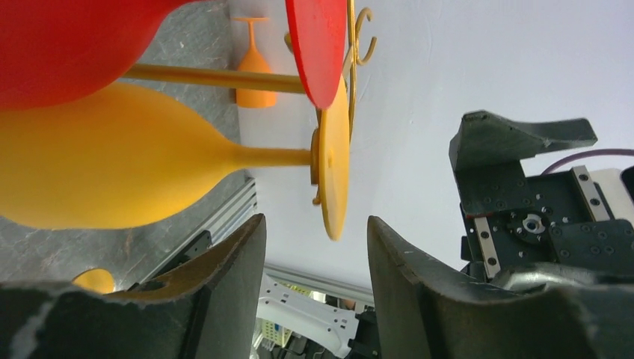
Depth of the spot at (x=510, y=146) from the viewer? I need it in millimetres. ~234 mm
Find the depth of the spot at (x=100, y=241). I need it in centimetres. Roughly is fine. ~43 cm
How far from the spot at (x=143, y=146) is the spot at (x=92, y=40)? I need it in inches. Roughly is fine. ~2 in
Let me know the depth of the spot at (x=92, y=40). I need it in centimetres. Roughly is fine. ~10 cm
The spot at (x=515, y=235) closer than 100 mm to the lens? no
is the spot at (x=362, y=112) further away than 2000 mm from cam no
